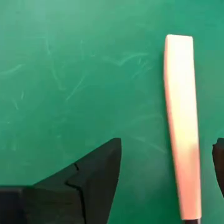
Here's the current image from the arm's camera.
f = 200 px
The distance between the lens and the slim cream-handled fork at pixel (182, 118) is 4 in.
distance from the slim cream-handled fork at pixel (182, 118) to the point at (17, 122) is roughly 4 in
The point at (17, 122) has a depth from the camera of 5 in.
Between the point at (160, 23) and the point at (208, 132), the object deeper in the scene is the point at (160, 23).
